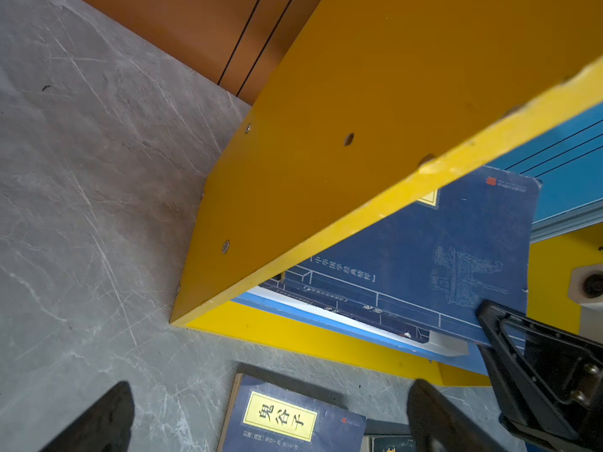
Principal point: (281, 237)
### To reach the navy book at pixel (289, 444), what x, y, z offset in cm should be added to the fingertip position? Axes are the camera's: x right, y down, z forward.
(2.0, 17.0, 22.6)

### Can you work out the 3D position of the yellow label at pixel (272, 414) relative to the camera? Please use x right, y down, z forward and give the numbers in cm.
(0.0, 18.8, 31.9)

